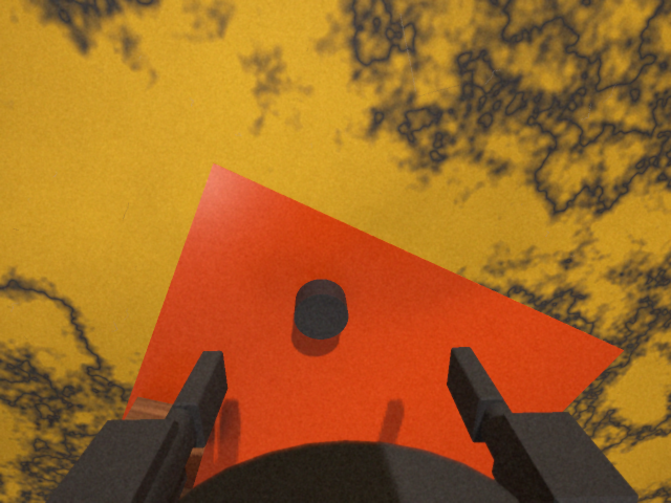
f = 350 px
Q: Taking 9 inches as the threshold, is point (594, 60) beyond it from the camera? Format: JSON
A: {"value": false}
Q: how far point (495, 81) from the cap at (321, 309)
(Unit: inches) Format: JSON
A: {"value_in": 4.5}
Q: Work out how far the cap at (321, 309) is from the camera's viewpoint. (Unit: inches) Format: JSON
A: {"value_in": 6.1}
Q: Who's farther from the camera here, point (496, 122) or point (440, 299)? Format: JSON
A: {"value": "point (440, 299)"}
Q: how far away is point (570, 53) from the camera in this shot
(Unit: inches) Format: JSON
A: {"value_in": 5.1}
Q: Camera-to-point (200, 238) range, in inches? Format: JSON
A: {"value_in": 6.0}
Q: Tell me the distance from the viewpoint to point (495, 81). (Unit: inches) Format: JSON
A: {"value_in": 5.2}
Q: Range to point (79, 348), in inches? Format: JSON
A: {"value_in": 6.8}
